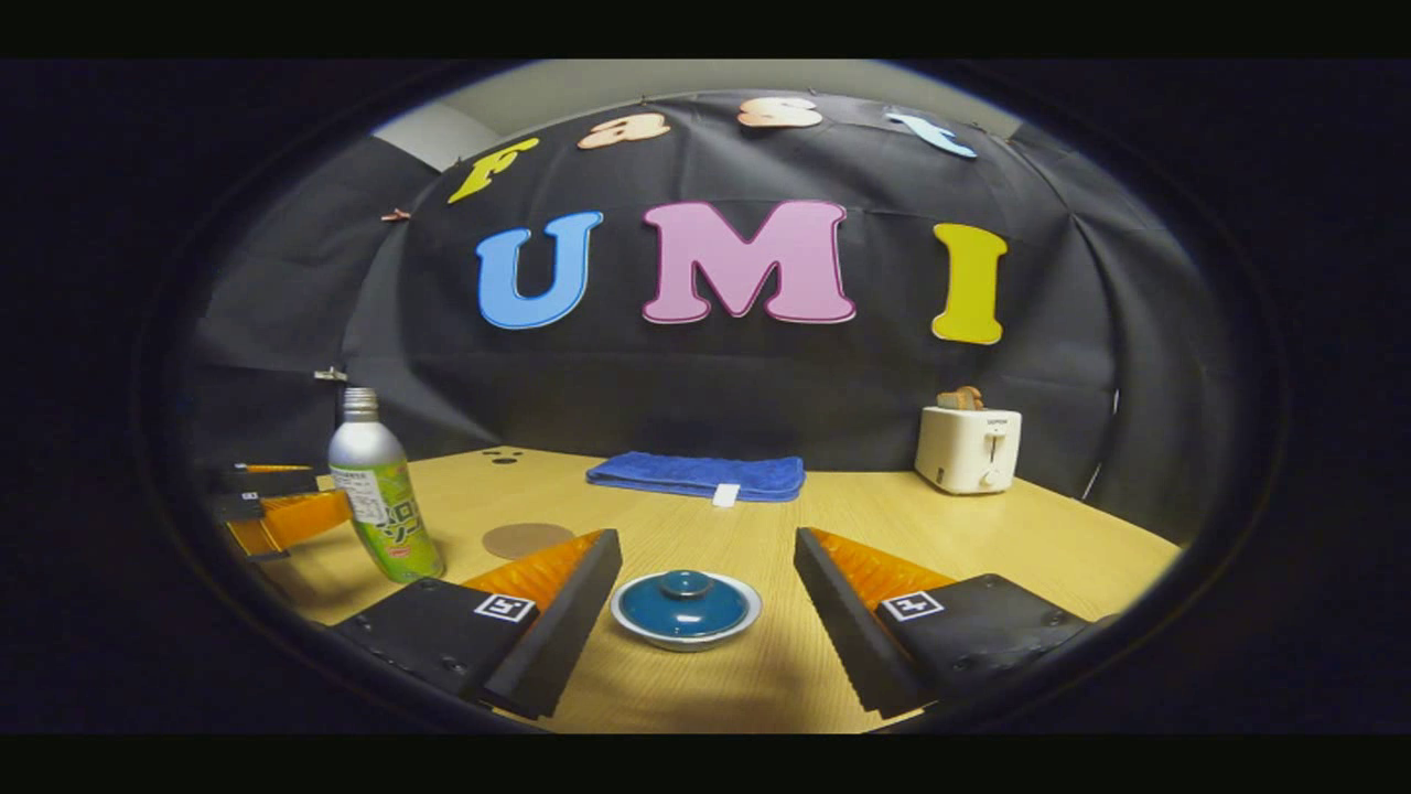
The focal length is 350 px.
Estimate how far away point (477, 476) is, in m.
0.52
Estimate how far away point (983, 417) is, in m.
0.38
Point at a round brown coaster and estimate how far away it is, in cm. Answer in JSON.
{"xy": [512, 542], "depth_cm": 30.0}
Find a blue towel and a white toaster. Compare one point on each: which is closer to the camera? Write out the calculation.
Blue towel: pixel (648, 472), depth ≈ 57.3 cm
White toaster: pixel (967, 444), depth ≈ 40.8 cm
Depths: 40.8 < 57.3
Closer to the camera: white toaster
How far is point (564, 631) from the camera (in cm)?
7.3
